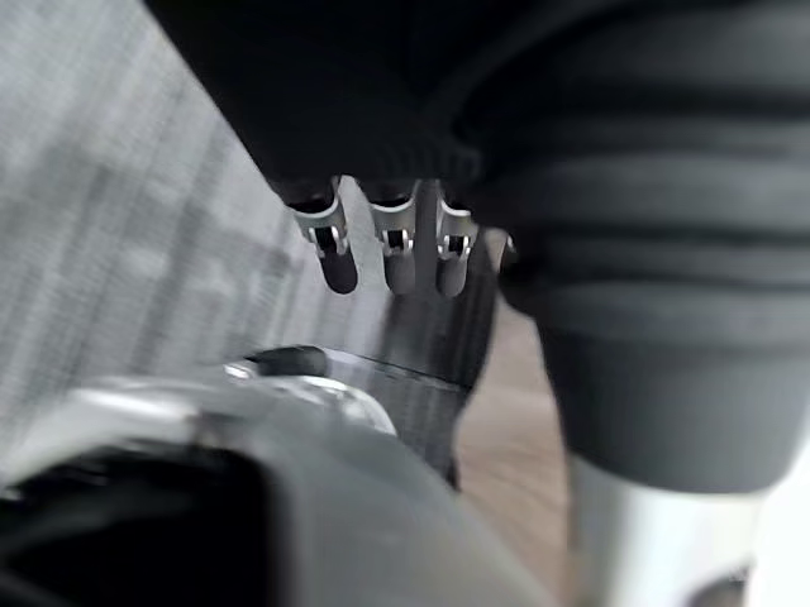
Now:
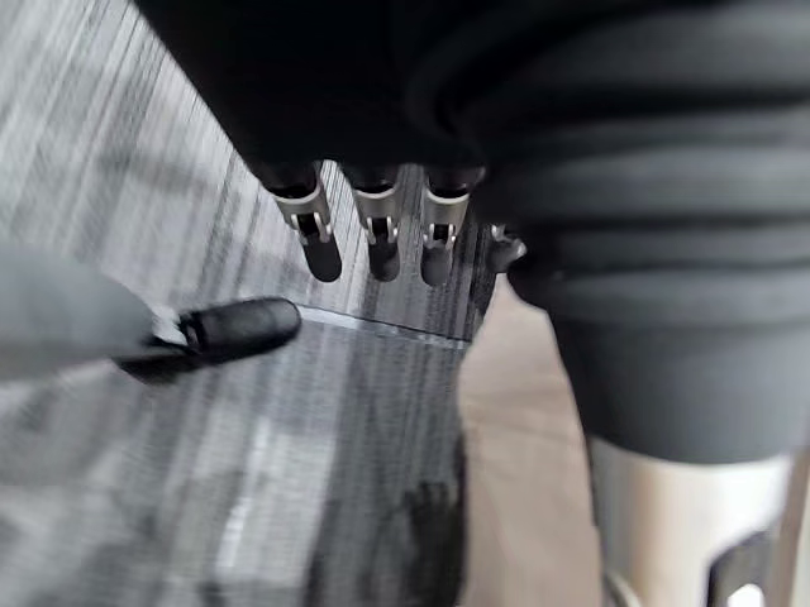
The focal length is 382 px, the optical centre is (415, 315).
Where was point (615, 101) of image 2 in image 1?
on the gripper
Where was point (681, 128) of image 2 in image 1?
on the gripper
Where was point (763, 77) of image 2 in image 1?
on the gripper
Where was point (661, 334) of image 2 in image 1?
on the gripper
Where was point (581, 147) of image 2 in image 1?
on the gripper
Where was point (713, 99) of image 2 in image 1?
on the gripper
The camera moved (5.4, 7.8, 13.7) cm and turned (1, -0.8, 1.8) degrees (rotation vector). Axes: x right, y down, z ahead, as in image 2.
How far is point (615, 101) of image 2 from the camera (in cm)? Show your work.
Same point in image 1: it moves with the camera, so can't triangulate
Estimated depth ≈ 4.9 cm
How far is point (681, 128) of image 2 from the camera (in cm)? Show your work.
Same point in image 1: it moves with the camera, so can't triangulate
Estimated depth ≈ 4.8 cm
